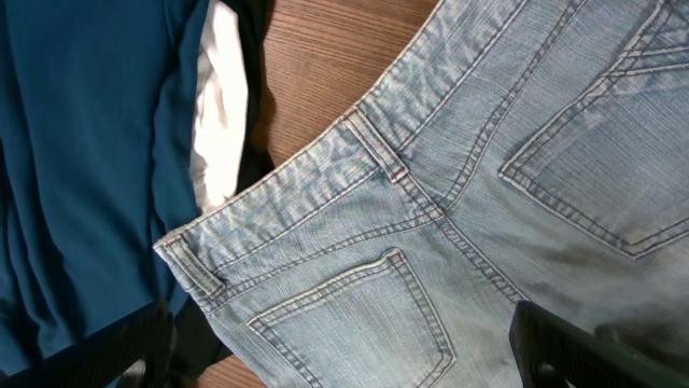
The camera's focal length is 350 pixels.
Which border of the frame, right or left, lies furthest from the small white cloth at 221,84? right
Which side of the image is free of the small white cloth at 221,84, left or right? right
